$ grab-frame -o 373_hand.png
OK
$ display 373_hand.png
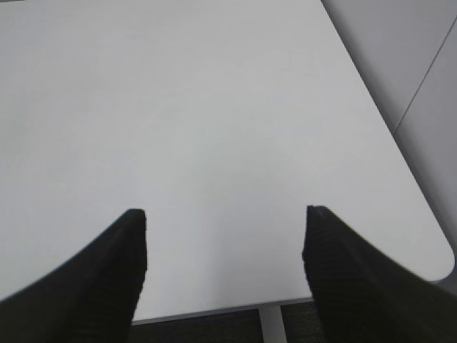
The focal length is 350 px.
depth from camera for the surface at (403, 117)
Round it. 48cm
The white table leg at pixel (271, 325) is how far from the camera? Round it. 96cm
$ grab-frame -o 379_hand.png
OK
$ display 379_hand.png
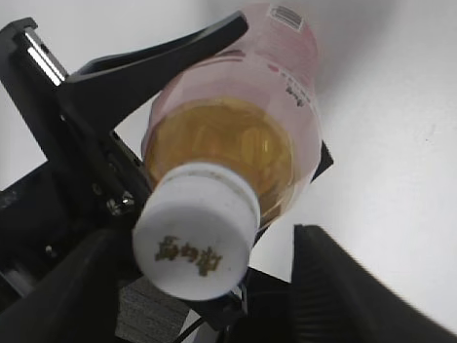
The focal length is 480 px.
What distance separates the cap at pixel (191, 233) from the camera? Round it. 10cm
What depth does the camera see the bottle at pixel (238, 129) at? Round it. 13cm
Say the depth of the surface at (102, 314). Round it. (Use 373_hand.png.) 8cm
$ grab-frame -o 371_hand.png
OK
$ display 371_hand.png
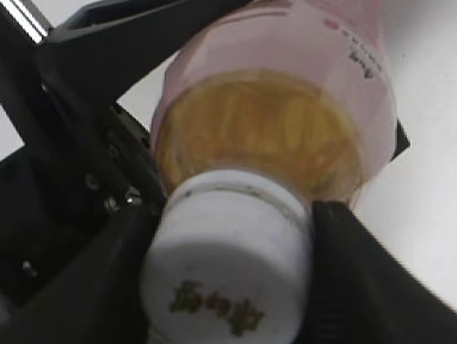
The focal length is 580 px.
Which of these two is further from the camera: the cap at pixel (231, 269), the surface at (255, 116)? the surface at (255, 116)
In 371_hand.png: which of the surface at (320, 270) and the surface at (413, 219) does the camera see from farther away the surface at (413, 219)
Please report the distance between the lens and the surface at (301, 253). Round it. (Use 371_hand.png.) 9cm
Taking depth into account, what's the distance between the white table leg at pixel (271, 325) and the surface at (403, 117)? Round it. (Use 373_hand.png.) 71cm
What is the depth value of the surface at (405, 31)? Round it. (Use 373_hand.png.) 44cm
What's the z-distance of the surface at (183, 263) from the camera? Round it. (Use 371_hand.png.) 9cm
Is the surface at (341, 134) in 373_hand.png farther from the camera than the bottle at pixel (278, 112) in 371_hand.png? yes
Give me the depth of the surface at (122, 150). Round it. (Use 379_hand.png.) 19cm
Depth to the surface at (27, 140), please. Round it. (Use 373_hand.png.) 44cm
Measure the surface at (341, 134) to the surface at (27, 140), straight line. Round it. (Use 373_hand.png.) 39cm
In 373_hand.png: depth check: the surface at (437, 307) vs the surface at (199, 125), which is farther the surface at (199, 125)
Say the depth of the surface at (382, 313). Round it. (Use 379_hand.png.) 8cm
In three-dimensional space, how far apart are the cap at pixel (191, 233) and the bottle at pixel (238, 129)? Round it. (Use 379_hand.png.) 4cm
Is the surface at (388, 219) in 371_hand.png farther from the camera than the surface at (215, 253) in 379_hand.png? yes
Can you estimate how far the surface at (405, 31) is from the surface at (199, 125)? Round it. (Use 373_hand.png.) 28cm
